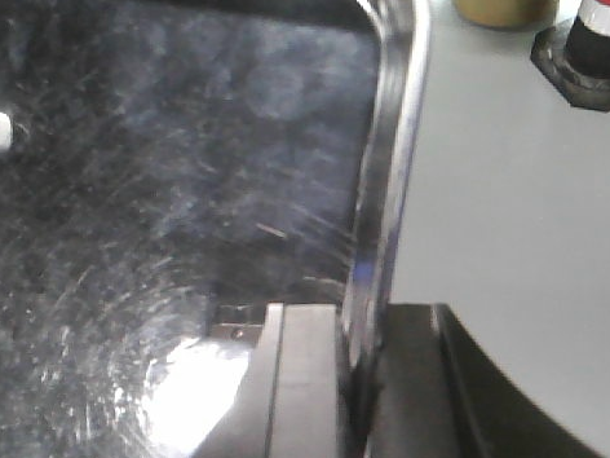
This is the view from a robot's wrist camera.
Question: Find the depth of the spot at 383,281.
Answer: about 13.6 centimeters

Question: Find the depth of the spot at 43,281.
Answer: about 19.1 centimeters

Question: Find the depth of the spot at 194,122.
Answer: about 19.7 centimeters

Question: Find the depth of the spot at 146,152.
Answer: about 19.6 centimeters

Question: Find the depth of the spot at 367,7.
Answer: about 18.7 centimeters

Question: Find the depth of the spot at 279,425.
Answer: about 9.6 centimeters

